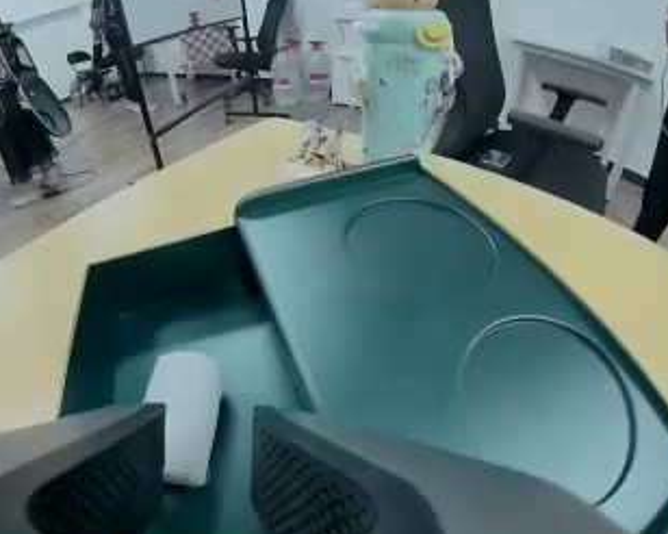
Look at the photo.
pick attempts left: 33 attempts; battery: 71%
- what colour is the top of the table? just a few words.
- pale yellow
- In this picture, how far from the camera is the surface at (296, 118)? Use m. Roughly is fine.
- The surface at (296, 118) lies at roughly 2.4 metres from the camera.
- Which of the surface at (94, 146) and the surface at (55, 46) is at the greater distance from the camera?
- From the camera's viewpoint, the farther of the surface at (94, 146) and the surface at (55, 46) is the surface at (55, 46).
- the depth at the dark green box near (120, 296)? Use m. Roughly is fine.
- The camera is separated from the dark green box near (120, 296) by 0.2 metres.
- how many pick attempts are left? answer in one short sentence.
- there are 33 attempts left.
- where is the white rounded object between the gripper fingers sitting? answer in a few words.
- inside the open box
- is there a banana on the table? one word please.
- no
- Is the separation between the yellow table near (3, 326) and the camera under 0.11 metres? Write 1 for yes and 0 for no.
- 0
